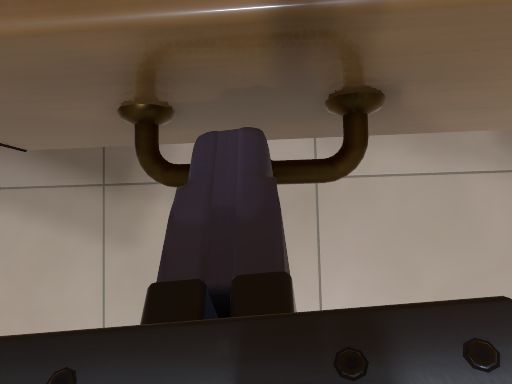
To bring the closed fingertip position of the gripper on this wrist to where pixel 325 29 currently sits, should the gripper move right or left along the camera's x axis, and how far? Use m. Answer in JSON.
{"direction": "right", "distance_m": 0.022}

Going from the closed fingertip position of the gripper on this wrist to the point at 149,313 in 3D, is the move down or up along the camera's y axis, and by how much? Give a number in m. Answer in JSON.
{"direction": "down", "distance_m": 0.026}

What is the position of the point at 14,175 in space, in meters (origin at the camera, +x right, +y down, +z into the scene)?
(-0.387, -0.026, 0.676)

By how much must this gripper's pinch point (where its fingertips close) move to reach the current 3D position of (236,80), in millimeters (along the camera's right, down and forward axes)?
(-1, -32, 7)

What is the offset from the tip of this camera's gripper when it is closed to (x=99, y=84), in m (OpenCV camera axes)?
(-0.046, -0.031, 0.007)

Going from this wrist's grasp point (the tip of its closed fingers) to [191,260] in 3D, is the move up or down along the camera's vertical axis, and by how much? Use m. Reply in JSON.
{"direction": "down", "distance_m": 0.018}

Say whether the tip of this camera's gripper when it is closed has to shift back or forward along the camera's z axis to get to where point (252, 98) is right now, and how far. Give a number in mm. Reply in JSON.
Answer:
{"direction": "forward", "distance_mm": 27}

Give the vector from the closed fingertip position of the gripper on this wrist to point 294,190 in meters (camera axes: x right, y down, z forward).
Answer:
(0.063, 0.002, 0.500)

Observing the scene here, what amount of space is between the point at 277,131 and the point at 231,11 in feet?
0.41

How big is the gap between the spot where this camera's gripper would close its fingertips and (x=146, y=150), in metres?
0.05

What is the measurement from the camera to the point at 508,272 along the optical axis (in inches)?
23.43

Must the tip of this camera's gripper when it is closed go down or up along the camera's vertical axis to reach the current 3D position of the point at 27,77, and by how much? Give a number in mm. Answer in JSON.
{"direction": "up", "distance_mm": 31}

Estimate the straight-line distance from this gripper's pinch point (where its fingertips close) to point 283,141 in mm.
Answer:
514

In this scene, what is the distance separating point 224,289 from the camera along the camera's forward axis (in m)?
0.08

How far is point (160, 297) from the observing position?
0.257 ft

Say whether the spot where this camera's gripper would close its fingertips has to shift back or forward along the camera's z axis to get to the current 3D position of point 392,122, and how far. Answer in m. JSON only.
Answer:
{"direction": "forward", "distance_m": 0.072}

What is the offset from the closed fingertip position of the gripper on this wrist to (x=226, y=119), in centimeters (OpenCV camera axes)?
(-0.8, -2.8, 5.8)

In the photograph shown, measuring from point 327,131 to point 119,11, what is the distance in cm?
14.1

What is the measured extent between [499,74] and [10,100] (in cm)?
17.0

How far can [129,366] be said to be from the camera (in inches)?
2.52
